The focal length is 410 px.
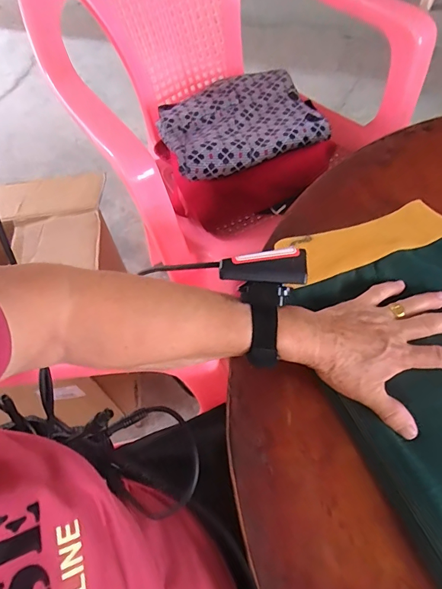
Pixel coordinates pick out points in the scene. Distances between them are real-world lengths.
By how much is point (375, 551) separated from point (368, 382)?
12.5cm

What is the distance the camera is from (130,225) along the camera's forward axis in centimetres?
119.5

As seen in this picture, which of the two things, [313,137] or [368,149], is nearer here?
[368,149]

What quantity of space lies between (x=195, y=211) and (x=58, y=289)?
390 millimetres

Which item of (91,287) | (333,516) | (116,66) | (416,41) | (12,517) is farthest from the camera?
(116,66)

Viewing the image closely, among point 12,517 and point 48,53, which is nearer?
point 12,517

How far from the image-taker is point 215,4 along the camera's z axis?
713 mm

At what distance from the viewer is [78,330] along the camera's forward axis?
27.9 cm

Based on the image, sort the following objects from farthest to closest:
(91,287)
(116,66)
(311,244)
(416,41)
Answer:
1. (116,66)
2. (416,41)
3. (311,244)
4. (91,287)

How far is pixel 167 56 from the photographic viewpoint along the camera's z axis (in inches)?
29.00

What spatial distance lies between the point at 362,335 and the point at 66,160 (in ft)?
3.769

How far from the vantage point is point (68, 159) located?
123.4cm

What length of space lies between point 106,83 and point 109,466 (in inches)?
54.16

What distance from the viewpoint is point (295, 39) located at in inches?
57.59

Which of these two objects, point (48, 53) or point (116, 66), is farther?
point (116, 66)

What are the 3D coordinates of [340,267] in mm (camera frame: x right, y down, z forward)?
(120, -27, 409)

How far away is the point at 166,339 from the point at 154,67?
0.612 metres

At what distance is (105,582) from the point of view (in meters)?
0.209

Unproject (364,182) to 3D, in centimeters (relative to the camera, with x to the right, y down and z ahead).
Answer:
(17.2, -13.5, 49.2)

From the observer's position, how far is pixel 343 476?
1.102 feet

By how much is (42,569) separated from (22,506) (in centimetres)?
3.0

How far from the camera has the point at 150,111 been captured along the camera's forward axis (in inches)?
29.29

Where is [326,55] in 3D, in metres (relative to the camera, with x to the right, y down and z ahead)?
(0.383, -0.866, 1.482)
